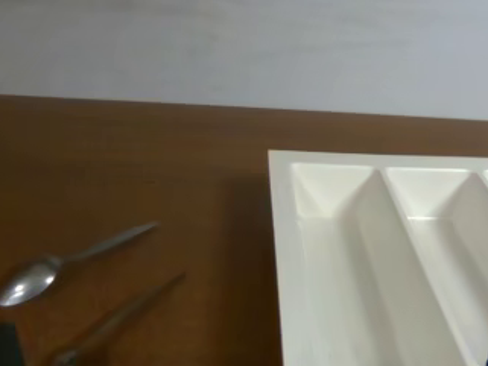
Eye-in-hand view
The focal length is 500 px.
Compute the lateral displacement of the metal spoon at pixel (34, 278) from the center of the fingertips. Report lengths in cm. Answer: Close to 15 centimeters to the left.
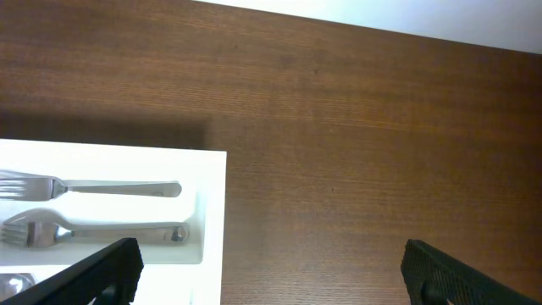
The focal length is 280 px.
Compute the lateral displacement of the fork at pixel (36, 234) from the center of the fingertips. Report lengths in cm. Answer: Close to 25 centimeters to the left.
